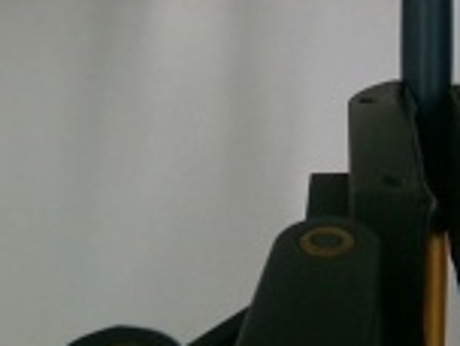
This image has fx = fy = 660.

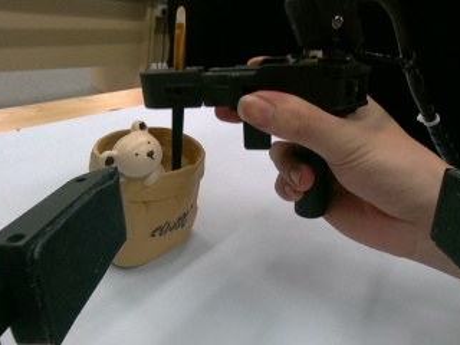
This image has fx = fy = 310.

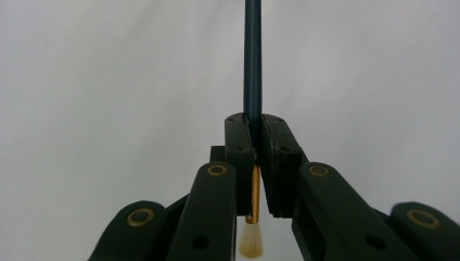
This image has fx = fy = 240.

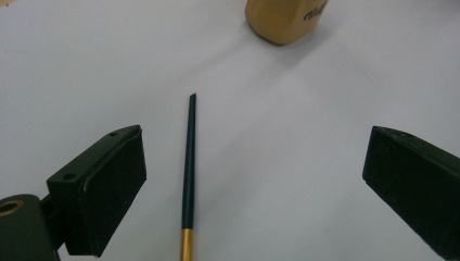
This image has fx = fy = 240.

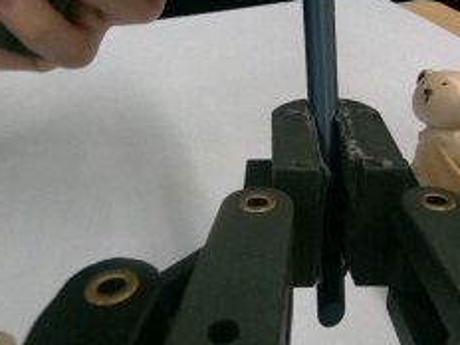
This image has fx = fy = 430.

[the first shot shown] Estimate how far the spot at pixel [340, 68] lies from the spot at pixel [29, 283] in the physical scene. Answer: That's roughly 0.106 m.
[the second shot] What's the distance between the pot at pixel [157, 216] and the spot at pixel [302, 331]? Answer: Around 0.126 m, point to point.
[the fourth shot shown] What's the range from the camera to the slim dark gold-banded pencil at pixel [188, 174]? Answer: 0.165 m from the camera.
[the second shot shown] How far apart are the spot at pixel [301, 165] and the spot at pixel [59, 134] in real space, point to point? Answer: Roughly 0.288 m in a straight line.
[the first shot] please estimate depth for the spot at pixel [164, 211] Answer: About 0.187 m from the camera.
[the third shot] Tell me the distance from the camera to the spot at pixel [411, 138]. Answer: The spot at pixel [411, 138] sits about 0.159 m away.
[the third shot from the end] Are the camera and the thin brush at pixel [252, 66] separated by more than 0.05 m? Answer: Yes.
